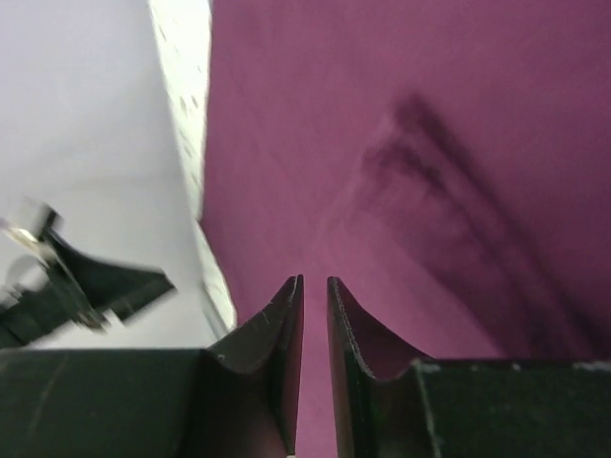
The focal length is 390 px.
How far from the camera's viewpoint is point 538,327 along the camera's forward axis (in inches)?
4.40

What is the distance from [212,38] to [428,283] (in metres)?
0.238

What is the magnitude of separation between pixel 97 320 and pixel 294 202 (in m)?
0.286

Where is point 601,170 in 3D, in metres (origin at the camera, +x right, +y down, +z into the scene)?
(0.067, -0.013, 0.085)

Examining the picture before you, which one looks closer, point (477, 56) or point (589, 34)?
point (589, 34)

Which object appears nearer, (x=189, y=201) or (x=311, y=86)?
(x=311, y=86)

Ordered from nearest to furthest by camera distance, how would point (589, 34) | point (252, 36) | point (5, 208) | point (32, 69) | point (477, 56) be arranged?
point (589, 34) → point (477, 56) → point (252, 36) → point (32, 69) → point (5, 208)

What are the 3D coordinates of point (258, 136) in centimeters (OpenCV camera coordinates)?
(-3.2, -6.3, 26.6)

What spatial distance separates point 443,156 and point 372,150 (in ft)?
0.125

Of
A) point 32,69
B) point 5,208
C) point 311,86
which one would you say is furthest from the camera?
point 5,208

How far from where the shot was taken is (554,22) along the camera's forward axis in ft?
0.280

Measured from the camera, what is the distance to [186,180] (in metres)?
0.578

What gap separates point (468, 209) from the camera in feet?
0.404

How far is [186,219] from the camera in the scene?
0.676 m

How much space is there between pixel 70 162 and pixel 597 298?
601mm

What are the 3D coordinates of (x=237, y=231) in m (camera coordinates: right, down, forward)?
(-0.068, 0.003, 0.393)

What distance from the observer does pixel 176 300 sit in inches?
30.45

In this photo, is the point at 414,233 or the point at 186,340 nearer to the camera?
the point at 414,233

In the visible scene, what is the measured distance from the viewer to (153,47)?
50.2cm

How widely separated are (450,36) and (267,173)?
17.6 cm

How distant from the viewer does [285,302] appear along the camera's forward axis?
0.111 meters

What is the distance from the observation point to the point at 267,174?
271mm

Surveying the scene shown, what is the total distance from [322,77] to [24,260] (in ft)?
1.934
